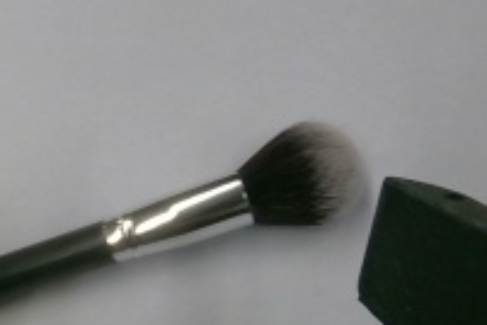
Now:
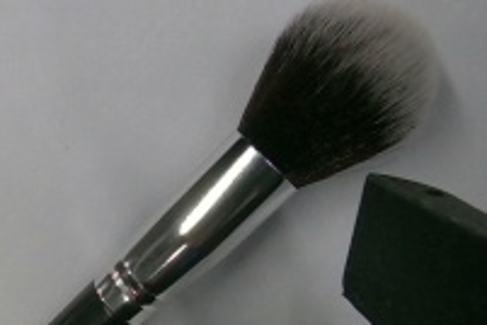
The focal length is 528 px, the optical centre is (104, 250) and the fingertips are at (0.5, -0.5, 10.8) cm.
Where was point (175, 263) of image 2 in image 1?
[158, 230]
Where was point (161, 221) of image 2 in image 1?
[162, 201]
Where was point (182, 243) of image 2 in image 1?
[169, 220]
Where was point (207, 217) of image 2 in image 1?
[191, 211]
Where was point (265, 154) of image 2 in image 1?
[246, 190]
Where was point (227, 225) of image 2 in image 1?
[201, 221]
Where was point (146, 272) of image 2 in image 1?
[139, 227]
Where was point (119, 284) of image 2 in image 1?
[119, 227]
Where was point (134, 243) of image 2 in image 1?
[141, 208]
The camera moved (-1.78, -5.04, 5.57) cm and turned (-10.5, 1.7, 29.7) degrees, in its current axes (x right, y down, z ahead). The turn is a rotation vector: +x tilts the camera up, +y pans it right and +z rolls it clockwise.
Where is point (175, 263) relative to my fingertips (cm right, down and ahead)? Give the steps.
Match in image 1: (158, 230)
Lens distortion: small
With the camera's turn undone = (158, 230) rotated by (10.5, -1.7, -29.7) degrees = (102, 115)
Shift in y = 115 - 263 = -148 px
Pixels from centre = 115 - 250 = -135 px
Depth = (focal length · move down - pixels from centre · move ahead) / shift = (528 · (-5.04) - (-135) · 5.57) / (-148) = (-2661.12 - (-751.95)) / (-148) = -1909.17 / (-148) = 12.9 cm
Right of the camera = (x - centre x) · depth / focal length = (175 - 104) · 12.9 / 528 = 1.7 cm
Down from the camera = (y - centre y) · depth / focal length = (263 - 250) · 12.9 / 528 = 0.3 cm
Offset = (right, down, depth) - fingertips = (1.7, 0.3, 12.9) - (0.5, -0.5, 10.8) = (1.2, 0.8, 2.1) cm
If I closed now, would that point be between the fingertips? no
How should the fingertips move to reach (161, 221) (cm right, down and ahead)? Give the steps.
Match in image 1: (162, 201)
Lens distortion: small
With the camera's turn undone = (162, 201) rotated by (10.5, -1.7, -29.7) degrees = (91, 86)
Shift in y = 86 - 221 = -135 px
Pixels from centre = 86 - 250 = -164 px
Depth = (focal length · move down - pixels from centre · move ahead) / shift = (528 · (-5.04) - (-164) · 5.57) / (-135) = (-2661.12 - (-913.48)) / (-135) = -1747.64 / (-135) = 12.9 cm
Right of the camera = (x - centre x) · depth / focal length = (161 - 104) · 12.9 / 528 = 1.4 cm
Down from the camera = (y - centre y) · depth / focal length = (221 - 250) · 12.9 / 528 = -0.7 cm
Offset = (right, down, depth) - fingertips = (1.4, -0.7, 12.9) - (0.5, -0.5, 10.8) = (0.9, -0.2, 2.1) cm
If I closed now, would that point be between the fingertips? no
